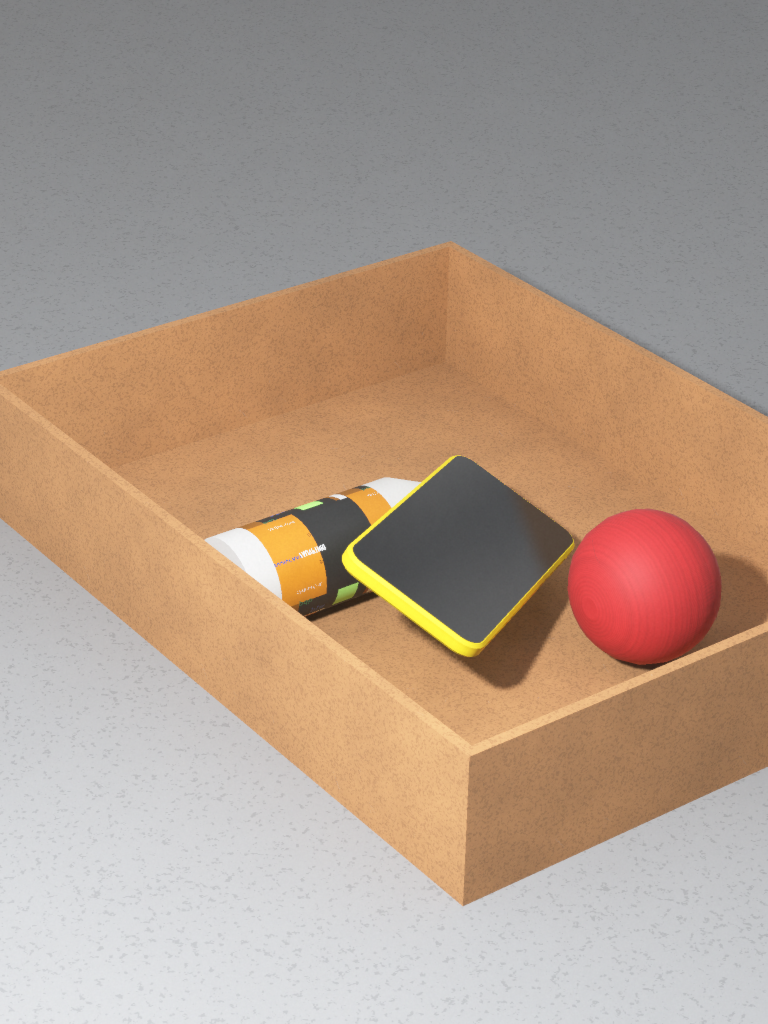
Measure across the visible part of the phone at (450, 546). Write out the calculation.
True size ≈ 7.6 cm
Opposite edges: (395, 505), (525, 602)
Size in pixels = √((525 - 395)² + (602 - 505)²) = 162 px
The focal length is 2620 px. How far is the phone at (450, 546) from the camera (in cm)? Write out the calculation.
Depth = focal length · true size / size in pixels = 2620 · 7.6 / 162 = 122.9 cm
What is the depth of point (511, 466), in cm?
139.4
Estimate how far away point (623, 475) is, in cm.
138.8
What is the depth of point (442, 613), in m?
1.162
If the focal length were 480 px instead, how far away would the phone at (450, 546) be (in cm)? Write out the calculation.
Depth = focal length · true size / size in pixels = 480 · 7.6 / 162 = 22.5 cm
